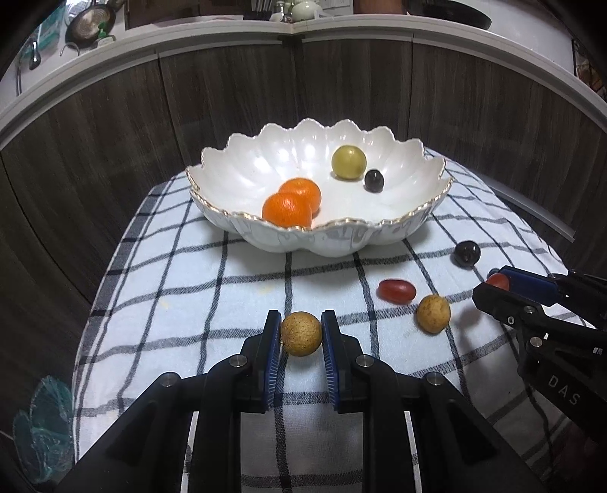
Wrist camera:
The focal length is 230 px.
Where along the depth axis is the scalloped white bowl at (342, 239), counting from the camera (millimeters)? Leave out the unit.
146

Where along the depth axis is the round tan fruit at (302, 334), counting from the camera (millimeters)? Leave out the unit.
104

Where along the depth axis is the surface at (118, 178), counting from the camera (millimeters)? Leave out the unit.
360

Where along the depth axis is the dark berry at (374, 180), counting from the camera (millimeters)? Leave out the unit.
262

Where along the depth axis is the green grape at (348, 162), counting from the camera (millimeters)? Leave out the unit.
274

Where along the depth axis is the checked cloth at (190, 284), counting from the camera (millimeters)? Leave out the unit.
190

